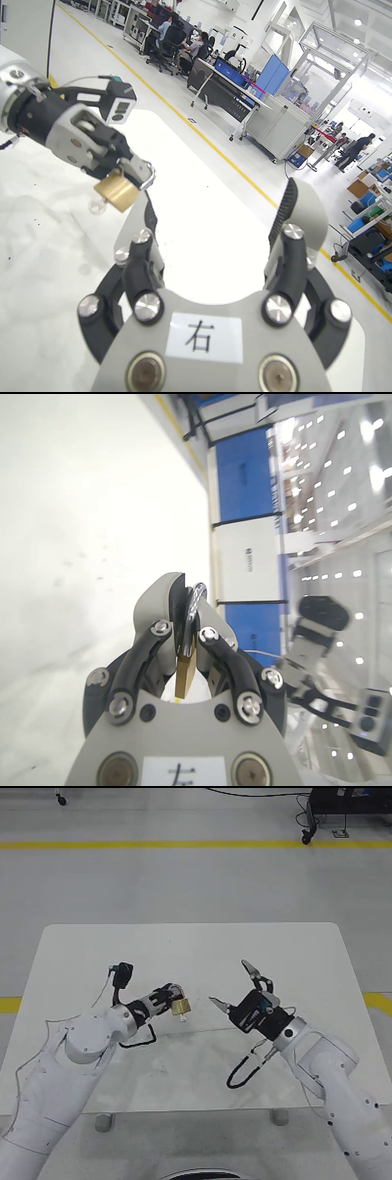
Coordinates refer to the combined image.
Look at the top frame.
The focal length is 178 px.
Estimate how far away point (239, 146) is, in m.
2.934
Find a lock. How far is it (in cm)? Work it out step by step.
Pixel: (117, 193)
Edge pixels: (106, 202), (127, 179)
Size in the image = sqrt((127 - 106)^2 + (202 - 179)^2) = 31 px
Physical size: about 3.8 cm
Distance from the camera = focal length * physical size / size in the image = 178 * 3.8 / 31 = 21.8 cm
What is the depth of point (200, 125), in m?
2.850
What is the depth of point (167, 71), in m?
4.330
